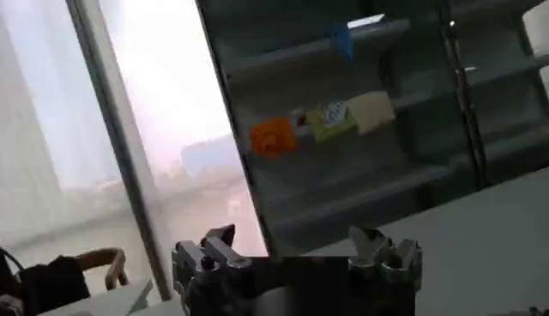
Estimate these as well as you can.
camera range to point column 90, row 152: 1.7 m
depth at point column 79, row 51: 1.7 m
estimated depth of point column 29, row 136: 1.7 m
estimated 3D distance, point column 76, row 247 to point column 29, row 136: 0.7 m
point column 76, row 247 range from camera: 1.7 m
